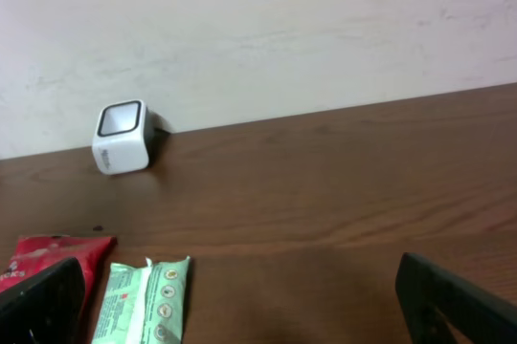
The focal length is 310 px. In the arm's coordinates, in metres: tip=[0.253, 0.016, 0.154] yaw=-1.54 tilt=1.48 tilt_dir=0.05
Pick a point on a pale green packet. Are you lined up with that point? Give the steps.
Pale green packet: at (141, 310)
Where the gripper would land if lowered straight down: below the image
Gap right in the image ≈ -0.106 m
Gap up in the image ≈ 0.098 m
Image right, in the arm's axes = (cos(yaw), sin(yaw)) = (cos(-1.54), sin(-1.54)) = (0.031, -1.000)
Image up, in the arm's axes = (-sin(yaw), cos(yaw)) = (1.000, 0.031)
Move = gap right × image right + gap up × image up = -0.106 × (0.031, -1.000) + 0.098 × (1.000, 0.031) = (0.095, 0.109) m
Target = tip + move = (0.253, 0.016) + (0.095, 0.109) = (0.348, 0.125) m
Length of the move = √(0.095² + 0.109²) = 0.145 m
Lined up (within 0.02 m)? 0.145 ≥ 0.02, so no
